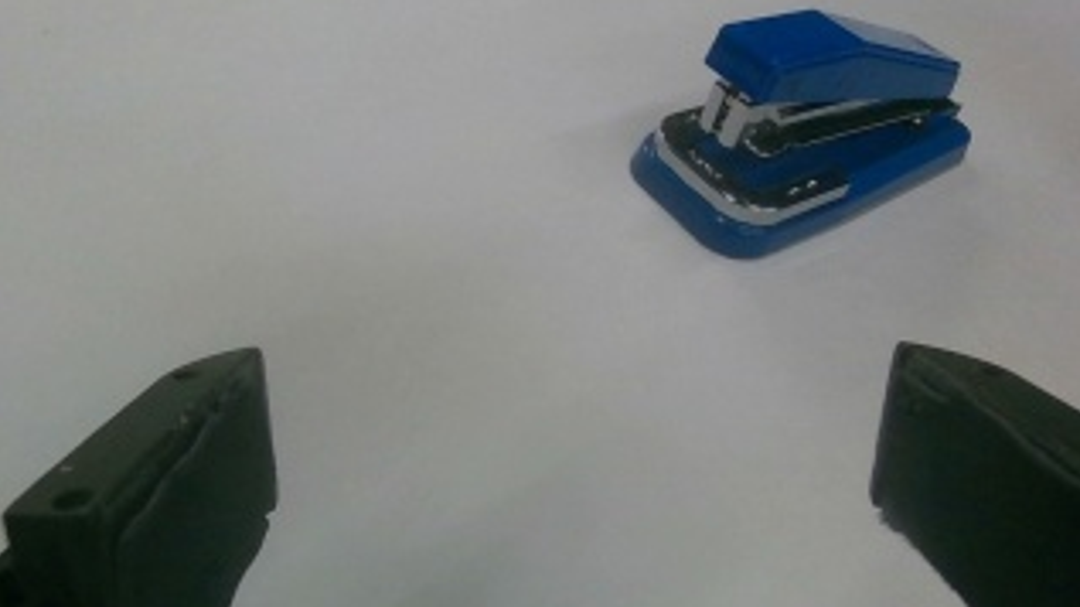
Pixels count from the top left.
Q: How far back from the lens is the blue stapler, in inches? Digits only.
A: 9.3
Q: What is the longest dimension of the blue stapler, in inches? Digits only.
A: 4.1
